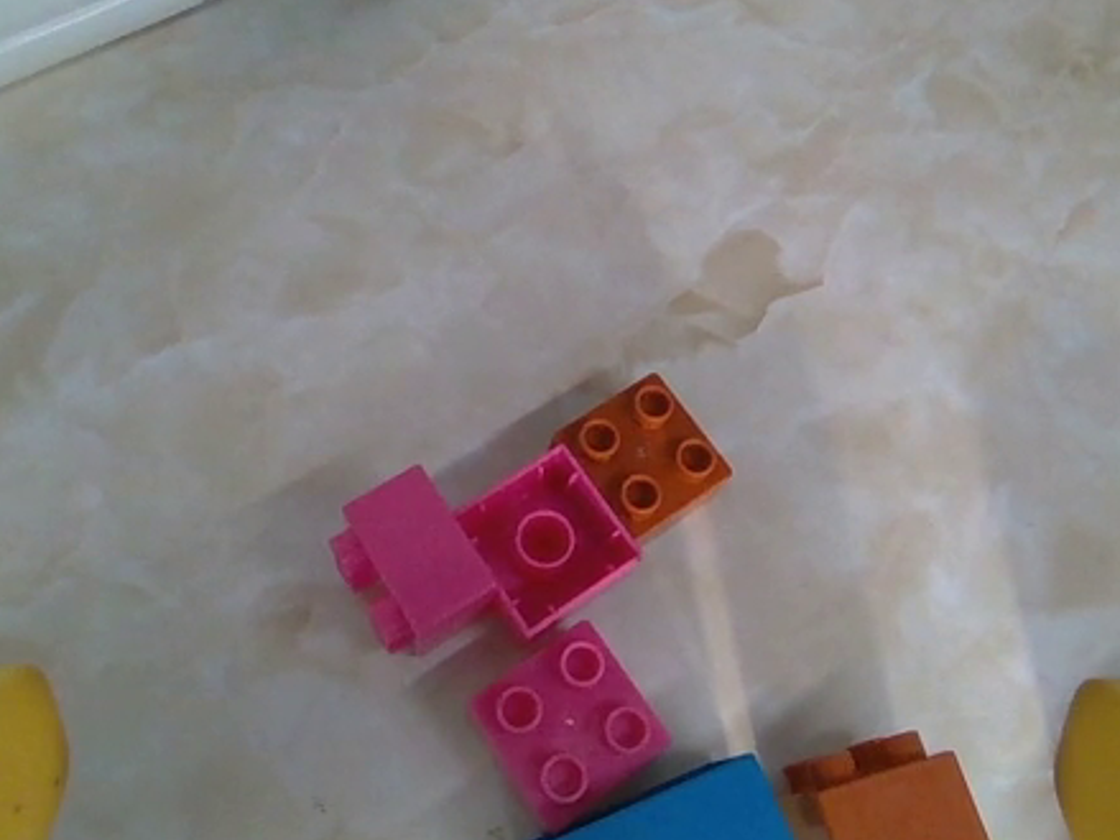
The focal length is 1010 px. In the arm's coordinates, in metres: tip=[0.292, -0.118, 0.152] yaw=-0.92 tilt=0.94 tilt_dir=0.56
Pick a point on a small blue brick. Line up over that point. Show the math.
Small blue brick: pixel (702, 836)
Going straight down, the gripper lands at: (474, 815)
Gap right in the image ≈ 0.043 m
Gap up in the image ≈ -0.005 m
Image right, in the arm's axes = (cos(yaw), sin(yaw)) = (cos(-0.92), sin(-0.92)) = (0.606, -0.796)
Image up, in the arm's axes = (-sin(yaw), cos(yaw)) = (0.796, 0.606)
Move = gap right * image right + gap up * image up = 0.043 * (0.606, -0.796) + (-0.005) * (0.796, 0.606) = (0.022, -0.037) m
Goal = tip + move = (0.292, -0.118) + (0.022, -0.037) = (0.314, -0.155) m
Length of the move = sqrt(0.022^2 + (-0.037)^2) = 0.043 m
Lined up before the move (within 0.02 m)? 0.043 >= 0.02, so no
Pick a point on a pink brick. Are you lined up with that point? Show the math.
Pink brick: pixel (572, 728)
Going straight down, the gripper lands at: (474, 815)
Gap right in the image ≈ 0.019 m
Gap up in the image ≈ 0.015 m
Image right, in the arm's axes = (cos(yaw), sin(yaw)) = (cos(-0.92), sin(-0.92)) = (0.606, -0.796)
Image up, in the arm's axes = (-sin(yaw), cos(yaw)) = (0.796, 0.606)
Move = gap right * image right + gap up * image up = 0.019 * (0.606, -0.796) + 0.015 * (0.796, 0.606) = (0.023, -0.006) m
Goal = tip + move = (0.292, -0.118) + (0.023, -0.006) = (0.315, -0.124) m
Length of the move = sqrt(0.023^2 + (-0.006)^2) = 0.024 m
Lined up (within 0.02 m)? 0.024 >= 0.02, so no
